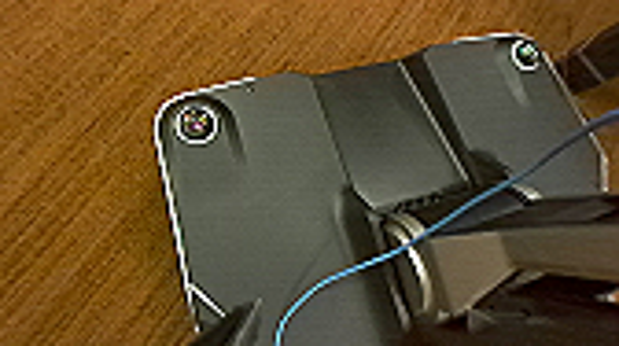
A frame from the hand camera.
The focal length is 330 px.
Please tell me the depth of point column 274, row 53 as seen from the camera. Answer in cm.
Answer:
Estimated at 78 cm.
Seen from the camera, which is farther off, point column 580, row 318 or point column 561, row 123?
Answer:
Point column 561, row 123 lies farther out.
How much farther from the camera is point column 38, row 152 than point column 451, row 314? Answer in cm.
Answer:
Just about 33 cm.
